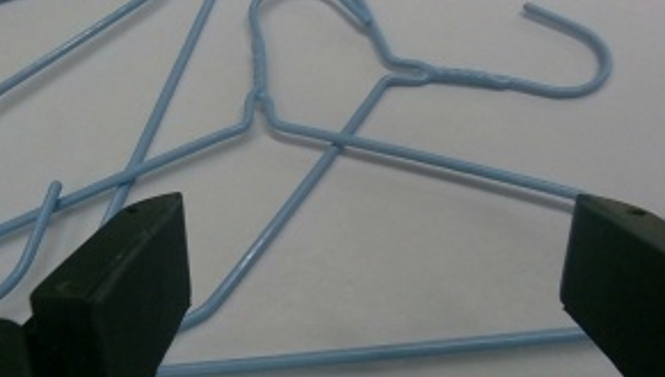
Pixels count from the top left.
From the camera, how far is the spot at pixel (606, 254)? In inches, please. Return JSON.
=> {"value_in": 3.4}
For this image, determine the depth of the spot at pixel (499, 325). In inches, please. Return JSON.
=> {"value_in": 6.4}
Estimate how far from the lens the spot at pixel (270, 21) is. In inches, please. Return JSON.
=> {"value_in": 10.2}
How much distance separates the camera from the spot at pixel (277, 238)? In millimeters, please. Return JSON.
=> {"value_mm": 186}
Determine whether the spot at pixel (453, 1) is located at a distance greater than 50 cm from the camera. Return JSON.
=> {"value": false}
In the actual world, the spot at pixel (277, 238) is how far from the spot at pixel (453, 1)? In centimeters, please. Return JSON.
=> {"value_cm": 16.2}
